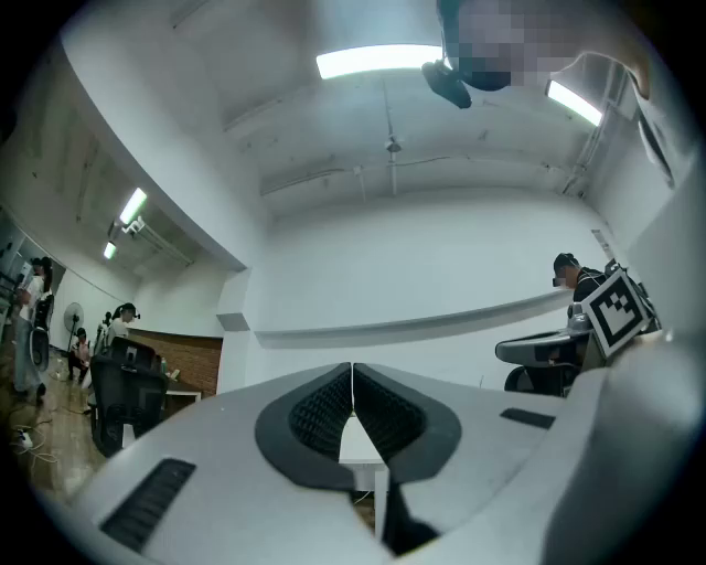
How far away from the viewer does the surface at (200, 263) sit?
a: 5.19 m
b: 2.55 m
b

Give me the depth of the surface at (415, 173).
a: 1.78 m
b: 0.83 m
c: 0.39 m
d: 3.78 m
a

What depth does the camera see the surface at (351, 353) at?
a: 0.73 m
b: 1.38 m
b

